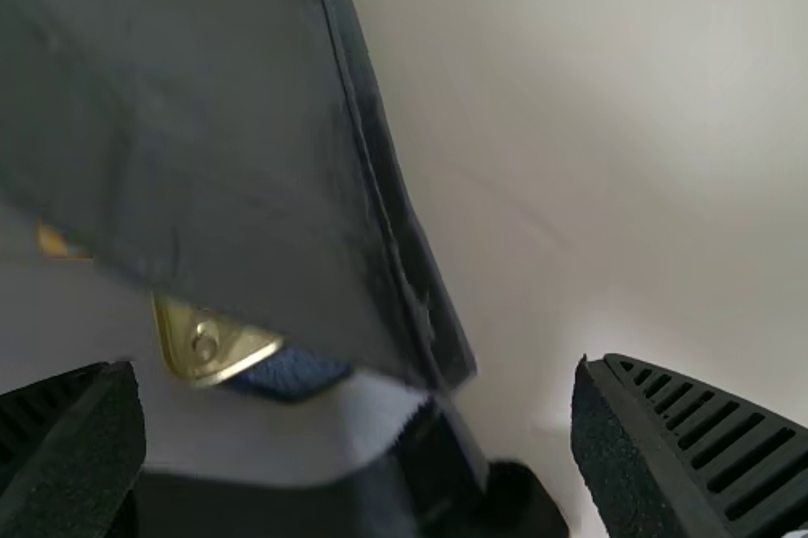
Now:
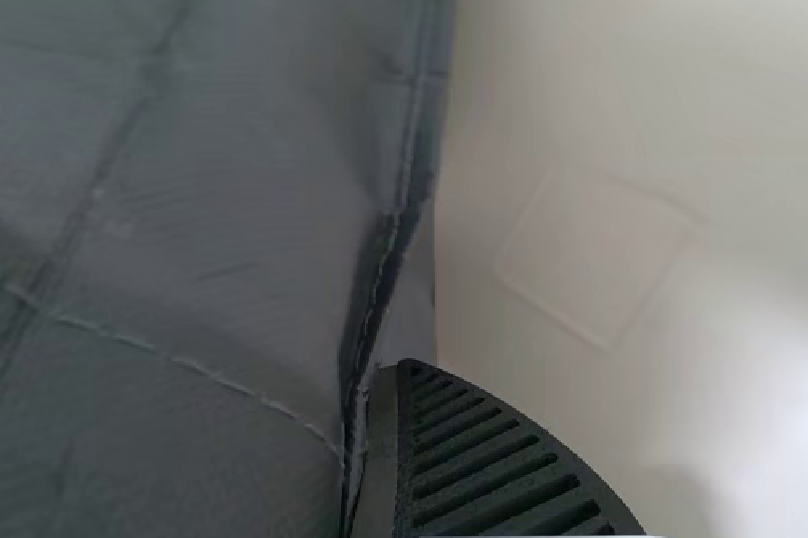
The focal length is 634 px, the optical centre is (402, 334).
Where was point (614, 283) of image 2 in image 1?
[487, 284]
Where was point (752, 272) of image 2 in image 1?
[617, 293]
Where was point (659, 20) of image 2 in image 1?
[560, 27]
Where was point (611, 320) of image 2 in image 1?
[480, 321]
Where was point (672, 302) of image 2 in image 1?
[540, 312]
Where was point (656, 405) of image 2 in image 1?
[514, 410]
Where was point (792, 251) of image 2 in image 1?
[654, 279]
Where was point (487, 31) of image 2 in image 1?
out of view
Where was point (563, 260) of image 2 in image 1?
[439, 254]
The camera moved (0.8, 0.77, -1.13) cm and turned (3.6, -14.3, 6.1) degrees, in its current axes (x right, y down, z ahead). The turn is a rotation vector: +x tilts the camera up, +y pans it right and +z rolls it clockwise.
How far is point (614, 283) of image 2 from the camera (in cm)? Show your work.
Match in image 1: (487, 284)
Lens distortion: small
Corrected for the turn = (487, 284) rotated by (-3.6, 14.3, -6.1) degrees = (652, 304)
Parallax in x = 652 - 614 = 38 px
Pixels from centre = 652 - 402 = 250 px
Depth = (focal length * move right - pixels from centre * move ahead) / parallax = (634 * 0.8 - 250 * (-1.13)) / 38 = (507.2 - (-282.5)) / 38 = 789.7 / 38 = 20.8 cm
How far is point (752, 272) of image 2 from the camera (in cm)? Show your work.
Match in image 1: (617, 293)
Lens distortion: small
Corrected for the turn = (617, 293) rotated by (-3.6, 14.3, -6.1) degrees = (808, 296)
Parallax in x = 808 - 752 = 56 px
Pixels from centre = 808 - 402 = 406 px
Depth = (focal length * move right - pixels from centre * move ahead) / parallax = (634 * 0.8 - 406 * (-1.13)) / 56 = (507.2 - (-458.78)) / 56 = 965.98 / 56 = 17.2 cm
